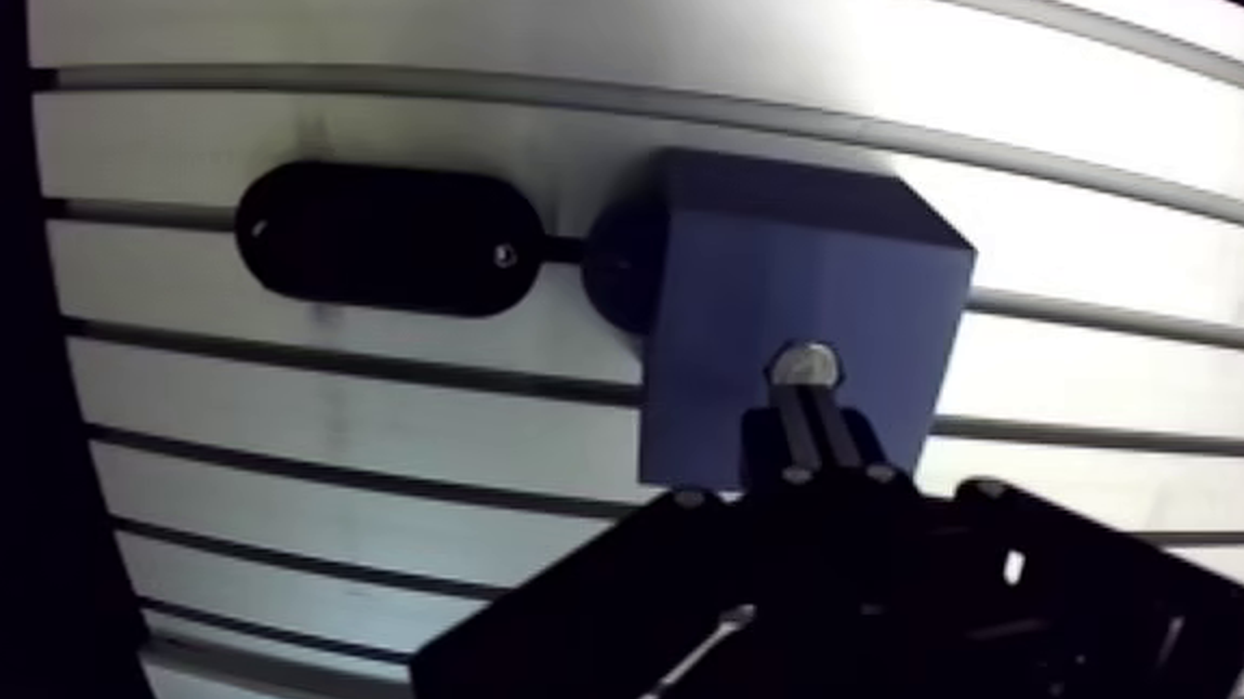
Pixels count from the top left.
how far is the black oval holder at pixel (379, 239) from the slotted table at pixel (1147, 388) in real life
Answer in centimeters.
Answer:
approximately 28.4 centimeters
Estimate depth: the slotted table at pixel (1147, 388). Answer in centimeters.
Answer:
approximately 28.1 centimeters
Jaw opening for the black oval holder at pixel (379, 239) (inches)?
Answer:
approximately 1.8 inches
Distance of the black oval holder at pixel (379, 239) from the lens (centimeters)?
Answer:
approximately 24.7 centimeters
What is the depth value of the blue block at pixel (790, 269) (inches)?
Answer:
approximately 7.5 inches
